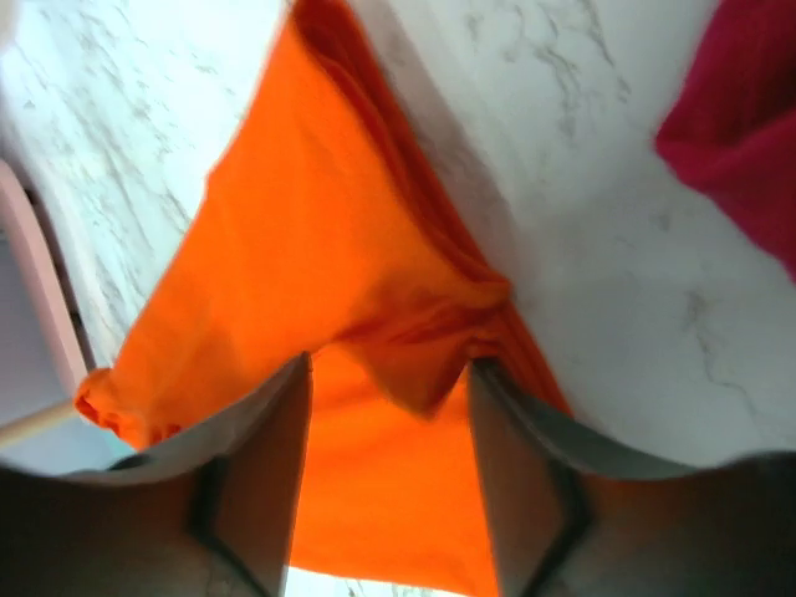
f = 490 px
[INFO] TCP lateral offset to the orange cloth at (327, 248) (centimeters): 2 to the left
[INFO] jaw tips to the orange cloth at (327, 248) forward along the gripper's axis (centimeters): 5
